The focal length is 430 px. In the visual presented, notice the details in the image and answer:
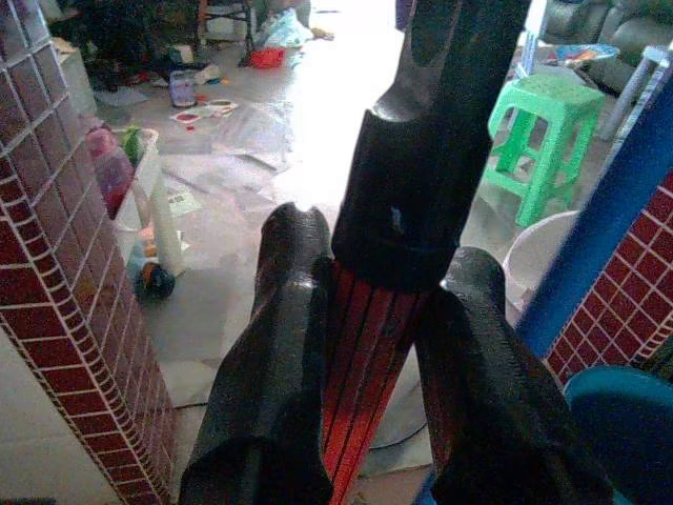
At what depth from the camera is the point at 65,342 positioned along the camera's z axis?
0.450 metres

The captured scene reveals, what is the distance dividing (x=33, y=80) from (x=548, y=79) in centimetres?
149.0

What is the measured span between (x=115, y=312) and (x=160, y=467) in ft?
1.057

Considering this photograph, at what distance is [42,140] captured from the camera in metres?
0.397

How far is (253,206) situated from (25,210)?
1.078 meters

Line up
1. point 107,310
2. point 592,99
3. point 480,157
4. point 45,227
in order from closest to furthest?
point 480,157
point 45,227
point 107,310
point 592,99

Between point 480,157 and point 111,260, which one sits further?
point 111,260

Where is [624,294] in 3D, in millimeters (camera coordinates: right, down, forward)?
(538, 79, 804)

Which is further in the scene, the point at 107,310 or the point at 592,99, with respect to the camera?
the point at 592,99

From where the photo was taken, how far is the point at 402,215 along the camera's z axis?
67 mm

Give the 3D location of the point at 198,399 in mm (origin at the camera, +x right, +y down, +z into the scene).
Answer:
(-296, 309, 896)

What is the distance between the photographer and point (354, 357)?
0.086 meters

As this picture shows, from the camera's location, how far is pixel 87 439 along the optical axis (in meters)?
0.569

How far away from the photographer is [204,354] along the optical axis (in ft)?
3.216

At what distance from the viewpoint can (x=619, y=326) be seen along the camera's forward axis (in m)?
0.817

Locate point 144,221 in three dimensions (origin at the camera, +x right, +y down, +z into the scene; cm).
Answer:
(-36.1, -5.7, 79.0)

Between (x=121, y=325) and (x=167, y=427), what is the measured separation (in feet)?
0.994

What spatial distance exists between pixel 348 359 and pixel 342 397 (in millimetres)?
12

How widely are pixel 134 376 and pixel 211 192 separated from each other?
0.966 meters

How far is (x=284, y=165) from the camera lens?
1.650 m

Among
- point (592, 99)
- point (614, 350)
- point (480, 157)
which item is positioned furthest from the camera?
point (592, 99)

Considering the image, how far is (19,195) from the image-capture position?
0.354 metres

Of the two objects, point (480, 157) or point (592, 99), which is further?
point (592, 99)
